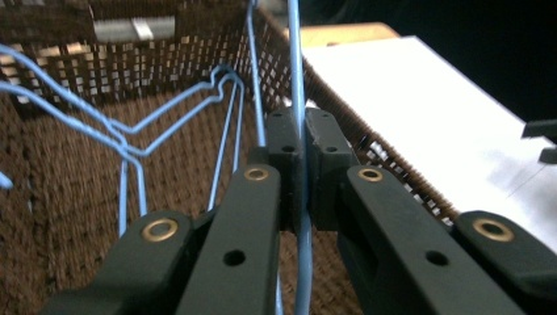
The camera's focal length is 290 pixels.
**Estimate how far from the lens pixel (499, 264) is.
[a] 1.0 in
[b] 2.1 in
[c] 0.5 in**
[b] 2.1 in

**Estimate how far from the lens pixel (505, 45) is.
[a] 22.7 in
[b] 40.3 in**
[b] 40.3 in

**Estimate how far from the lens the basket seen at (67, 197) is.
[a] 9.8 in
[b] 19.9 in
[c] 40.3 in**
[a] 9.8 in

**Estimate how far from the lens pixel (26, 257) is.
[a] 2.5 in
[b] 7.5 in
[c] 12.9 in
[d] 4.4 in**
[b] 7.5 in

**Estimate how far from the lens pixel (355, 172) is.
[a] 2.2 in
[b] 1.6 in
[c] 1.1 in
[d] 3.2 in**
[d] 3.2 in

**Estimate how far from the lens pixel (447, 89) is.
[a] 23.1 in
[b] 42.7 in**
[a] 23.1 in

